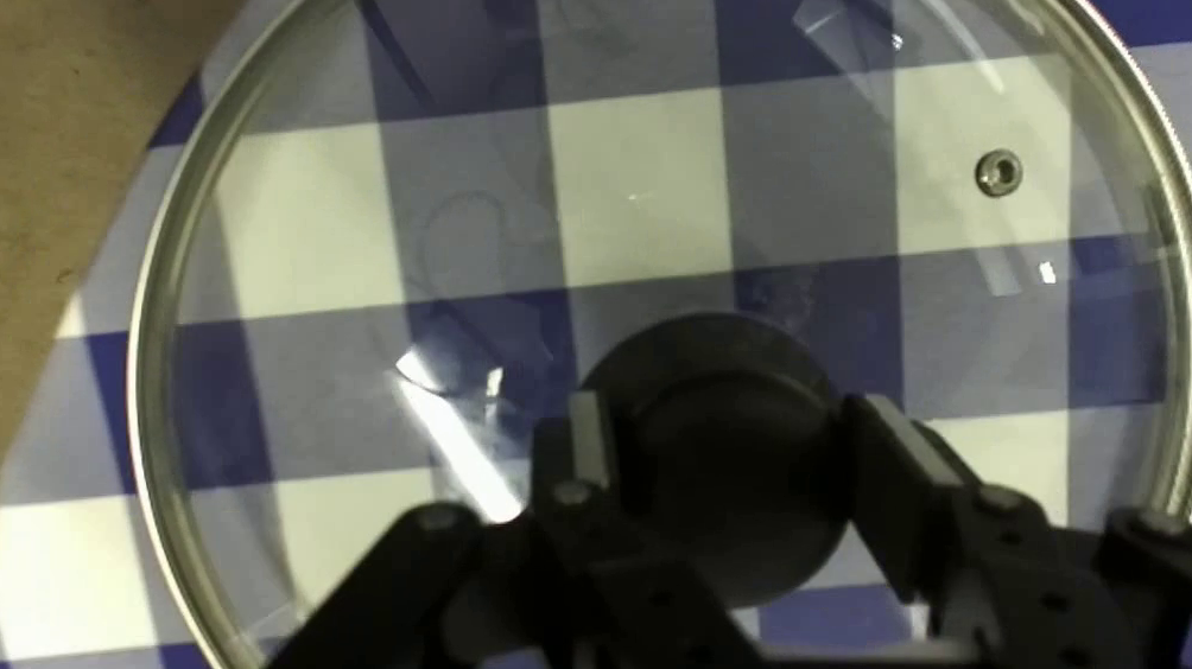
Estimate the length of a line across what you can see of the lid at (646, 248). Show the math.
Physical span ~ 24.5 cm
Edge pixels: (133, 341), (1180, 152)
Span in the image = sqrt((1180 - 133)**2 + (341 - 152)**2) = 1064 px
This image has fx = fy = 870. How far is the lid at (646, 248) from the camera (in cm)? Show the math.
Depth = focal length * physical span / span in the image = 870 * 24.5 / 1064 = 20.0 cm
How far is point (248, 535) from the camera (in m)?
0.230
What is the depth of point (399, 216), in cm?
21.0
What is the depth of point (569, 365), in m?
0.218
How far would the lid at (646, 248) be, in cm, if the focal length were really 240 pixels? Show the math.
Depth = focal length * physical span / span in the image = 240 * 24.5 / 1064 = 5.5 cm
